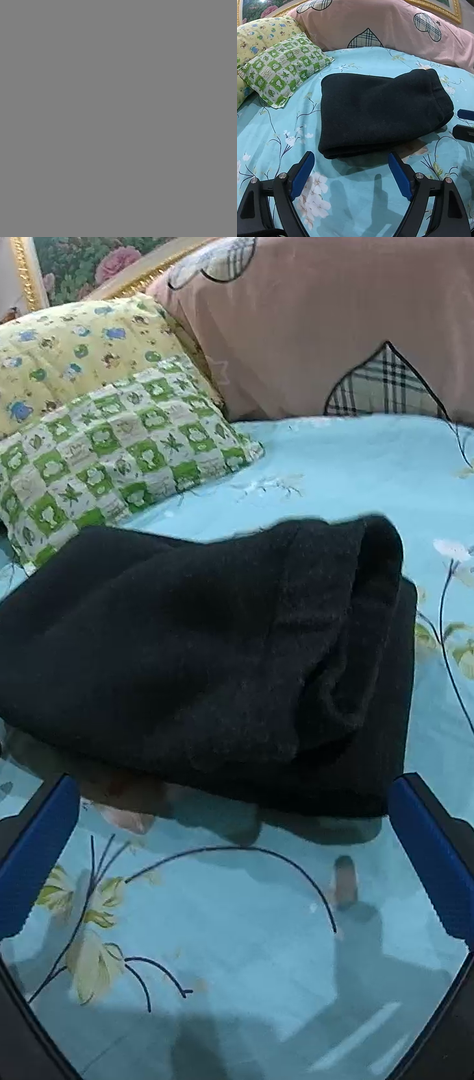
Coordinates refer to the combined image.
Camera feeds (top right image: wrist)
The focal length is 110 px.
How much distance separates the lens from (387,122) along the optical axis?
0.14m

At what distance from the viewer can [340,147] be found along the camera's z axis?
0.390 feet

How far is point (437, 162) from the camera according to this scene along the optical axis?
137 mm

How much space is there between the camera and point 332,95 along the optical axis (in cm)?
15.7

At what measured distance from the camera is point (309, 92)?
0.29m

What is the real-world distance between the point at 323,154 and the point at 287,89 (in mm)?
263

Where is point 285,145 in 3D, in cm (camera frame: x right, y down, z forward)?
(-12.6, 4.9, 17.1)

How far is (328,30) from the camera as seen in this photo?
1.390 feet

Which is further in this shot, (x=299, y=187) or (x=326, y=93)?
(x=326, y=93)

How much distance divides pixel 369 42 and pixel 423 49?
302 millimetres

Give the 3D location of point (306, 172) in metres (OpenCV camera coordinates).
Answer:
(-0.046, 0.050, 0.089)

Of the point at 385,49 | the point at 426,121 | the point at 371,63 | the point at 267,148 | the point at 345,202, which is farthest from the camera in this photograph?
the point at 385,49

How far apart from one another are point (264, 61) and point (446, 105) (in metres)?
0.47

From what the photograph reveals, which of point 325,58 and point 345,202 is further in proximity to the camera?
point 325,58

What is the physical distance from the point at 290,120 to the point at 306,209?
0.595 feet

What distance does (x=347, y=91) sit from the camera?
0.540 ft

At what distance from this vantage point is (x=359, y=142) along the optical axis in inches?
4.54
